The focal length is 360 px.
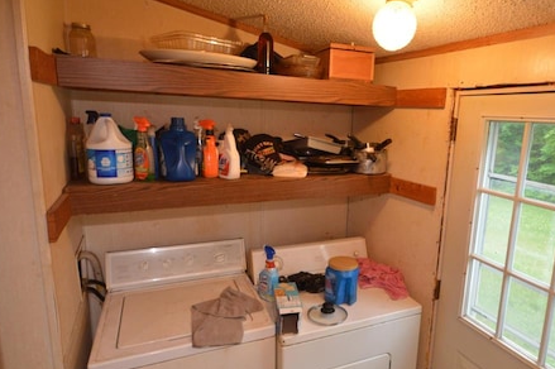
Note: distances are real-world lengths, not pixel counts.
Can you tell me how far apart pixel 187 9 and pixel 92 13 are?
1.23ft

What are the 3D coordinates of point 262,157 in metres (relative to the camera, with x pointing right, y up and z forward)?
(-0.06, 0.12, 1.64)

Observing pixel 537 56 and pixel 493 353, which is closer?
pixel 537 56

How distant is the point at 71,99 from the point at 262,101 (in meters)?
0.83

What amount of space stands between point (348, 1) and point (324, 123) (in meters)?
0.87

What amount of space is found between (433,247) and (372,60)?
916 millimetres

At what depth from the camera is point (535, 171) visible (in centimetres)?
115

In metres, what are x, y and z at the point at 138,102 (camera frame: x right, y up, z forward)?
(-0.61, 0.37, 1.71)

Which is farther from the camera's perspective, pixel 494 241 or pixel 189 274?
pixel 189 274

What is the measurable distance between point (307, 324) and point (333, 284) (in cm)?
22

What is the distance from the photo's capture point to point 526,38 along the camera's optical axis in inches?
44.9

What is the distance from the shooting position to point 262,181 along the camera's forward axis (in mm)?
1528

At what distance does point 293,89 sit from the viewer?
57.7 inches

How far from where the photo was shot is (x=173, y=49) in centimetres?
132

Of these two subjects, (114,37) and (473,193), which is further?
(114,37)

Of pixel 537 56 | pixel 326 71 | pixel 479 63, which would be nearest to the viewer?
pixel 537 56

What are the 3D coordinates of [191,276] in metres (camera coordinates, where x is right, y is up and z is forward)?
(-0.41, -0.45, 1.81)

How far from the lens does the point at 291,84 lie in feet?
4.79

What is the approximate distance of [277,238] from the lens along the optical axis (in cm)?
205

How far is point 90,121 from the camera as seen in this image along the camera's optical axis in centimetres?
149

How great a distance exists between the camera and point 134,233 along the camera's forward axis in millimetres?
1805

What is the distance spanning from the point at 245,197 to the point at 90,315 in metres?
0.95

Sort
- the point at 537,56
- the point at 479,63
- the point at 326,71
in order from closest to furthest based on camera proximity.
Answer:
the point at 537,56, the point at 479,63, the point at 326,71
